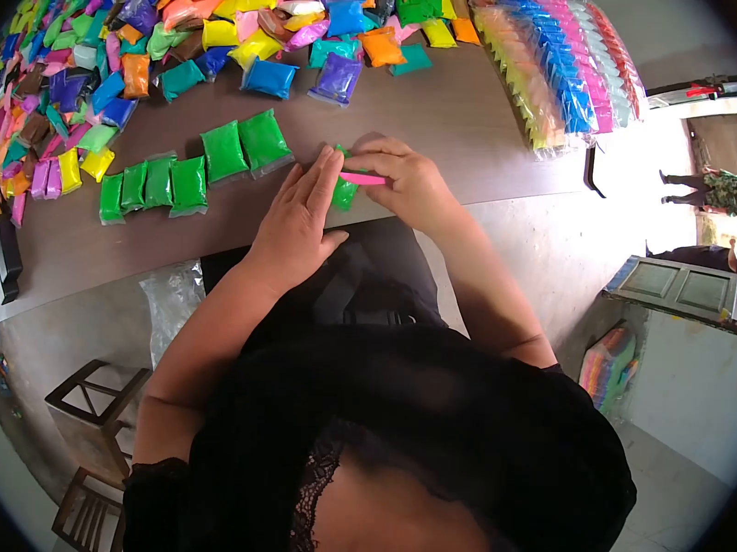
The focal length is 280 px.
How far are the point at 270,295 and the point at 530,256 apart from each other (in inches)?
49.09

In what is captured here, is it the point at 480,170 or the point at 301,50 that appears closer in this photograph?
the point at 301,50

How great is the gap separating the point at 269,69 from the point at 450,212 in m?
0.285

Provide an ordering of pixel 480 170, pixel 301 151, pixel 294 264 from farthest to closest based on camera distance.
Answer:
1. pixel 480 170
2. pixel 301 151
3. pixel 294 264

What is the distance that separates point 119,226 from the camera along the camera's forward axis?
0.267 m

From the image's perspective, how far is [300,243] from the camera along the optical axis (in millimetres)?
275

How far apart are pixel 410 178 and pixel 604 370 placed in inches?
72.82

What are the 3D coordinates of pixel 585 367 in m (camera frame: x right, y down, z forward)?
(1.400, 0.599, 1.356)

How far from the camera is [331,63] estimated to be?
0.279 meters

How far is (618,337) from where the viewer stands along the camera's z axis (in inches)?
48.18

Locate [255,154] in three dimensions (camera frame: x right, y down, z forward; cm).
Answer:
(-13.6, -14.6, 29.9)

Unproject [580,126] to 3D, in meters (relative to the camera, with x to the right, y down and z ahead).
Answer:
(0.299, -0.205, 0.271)

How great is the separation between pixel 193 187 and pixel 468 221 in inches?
12.78

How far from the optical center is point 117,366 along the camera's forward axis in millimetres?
787

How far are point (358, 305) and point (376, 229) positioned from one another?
16.8 cm

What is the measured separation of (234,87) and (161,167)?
140 mm

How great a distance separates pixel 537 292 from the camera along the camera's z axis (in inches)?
48.72

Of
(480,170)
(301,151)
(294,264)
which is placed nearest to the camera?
(294,264)

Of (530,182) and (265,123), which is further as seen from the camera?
(530,182)

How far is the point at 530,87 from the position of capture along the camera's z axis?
0.305m

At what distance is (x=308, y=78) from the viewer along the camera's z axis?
0.301 meters

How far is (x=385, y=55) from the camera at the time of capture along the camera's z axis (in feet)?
0.934
